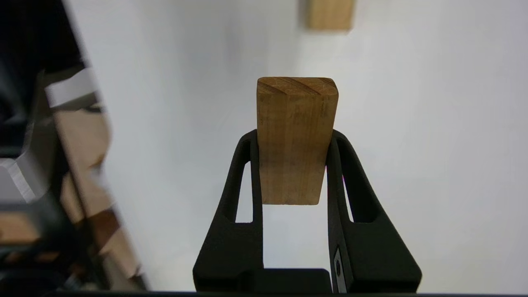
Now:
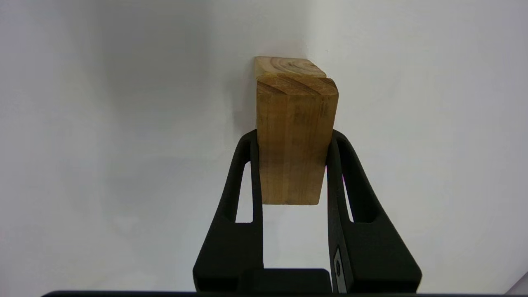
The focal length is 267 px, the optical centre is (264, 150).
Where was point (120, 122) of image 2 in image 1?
[198, 36]
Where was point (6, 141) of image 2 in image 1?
[123, 53]
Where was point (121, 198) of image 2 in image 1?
[196, 106]
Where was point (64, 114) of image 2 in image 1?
[160, 30]
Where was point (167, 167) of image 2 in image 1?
[232, 77]
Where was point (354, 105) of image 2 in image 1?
[392, 16]
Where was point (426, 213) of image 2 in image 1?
[475, 139]
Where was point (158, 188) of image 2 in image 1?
[224, 97]
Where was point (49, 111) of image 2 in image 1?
[150, 27]
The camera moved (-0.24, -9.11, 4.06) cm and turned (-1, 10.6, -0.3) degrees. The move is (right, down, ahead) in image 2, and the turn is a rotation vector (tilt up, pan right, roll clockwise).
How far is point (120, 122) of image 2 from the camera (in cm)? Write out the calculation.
Same point in image 1: (198, 36)
Lens distortion: small
Without the rotation = (198, 36) rotated by (1, -10.6, 0.3) degrees = (142, 22)
Shift in y = 22 − 122 = -100 px
Pixels from centre = 22 − 150 = -128 px
Depth = (focal length × move down − pixels from centre × move ahead) / shift = (267 × (-9.11) − (-128) × 4.06) / (-100) = (-2432.37 − (-519.68)) / (-100) = -1912.69 / (-100) = 19.1 cm
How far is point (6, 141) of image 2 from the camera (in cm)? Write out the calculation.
Same point in image 1: (123, 53)
Lens distortion: small
Without the rotation = (123, 53) rotated by (1, -10.6, 0.3) degrees = (51, 34)
Shift in y = 34 − 141 = -107 px
Pixels from centre = 34 − 150 = -116 px
Depth = (focal length × move down − pixels from centre × move ahead) / shift = (267 × (-9.11) − (-116) × 4.06) / (-107) = (-2432.37 − (-470.96)) / (-107) = -1961.41 / (-107) = 18.3 cm
